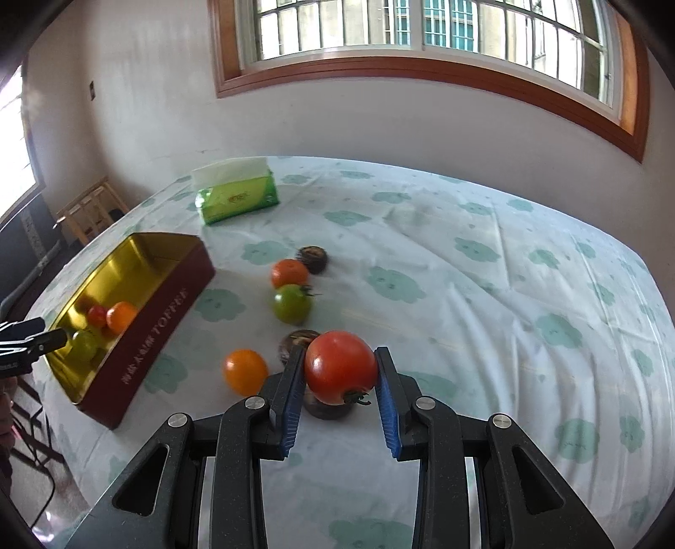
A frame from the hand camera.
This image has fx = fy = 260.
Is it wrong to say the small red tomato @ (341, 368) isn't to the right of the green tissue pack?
yes
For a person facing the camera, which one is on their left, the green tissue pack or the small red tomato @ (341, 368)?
the small red tomato
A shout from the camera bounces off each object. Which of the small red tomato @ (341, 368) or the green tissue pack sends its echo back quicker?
the small red tomato
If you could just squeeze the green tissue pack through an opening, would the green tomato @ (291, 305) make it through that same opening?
yes
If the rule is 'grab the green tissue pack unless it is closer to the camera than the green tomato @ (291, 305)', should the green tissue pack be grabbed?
yes
